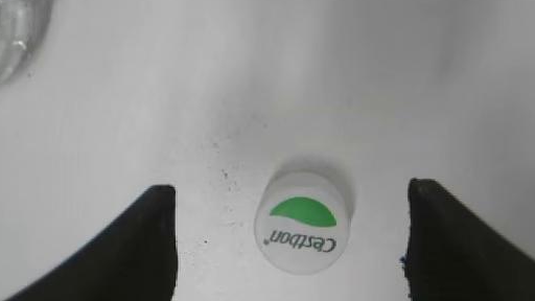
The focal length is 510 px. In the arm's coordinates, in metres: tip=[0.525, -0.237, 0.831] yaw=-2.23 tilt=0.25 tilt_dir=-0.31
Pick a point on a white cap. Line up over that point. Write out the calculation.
White cap: pixel (302, 221)
Where the gripper would land: (303, 160)
Offset right in the picture ≈ 0.001 m
Offset up in the picture ≈ -0.016 m
Picture right, in the arm's axes = (cos(yaw), sin(yaw)) = (cos(-2.23), sin(-2.23)) = (-0.612, -0.790)
Picture up, in the arm's axes = (-sin(yaw), cos(yaw)) = (0.790, -0.612)
Move = offset right × picture right + offset up × picture up = 0.001 × (-0.612, -0.790) + (-0.016) × (0.790, -0.612) = (-0.013, 0.009) m
Target = tip + move = (0.525, -0.237) + (-0.013, 0.009) = (0.512, -0.228) m
Length of the move = √((-0.013)² + 0.009²) = 0.016 m
Lined up already (within 0.02 m)? 0.016 < 0.02, so yes
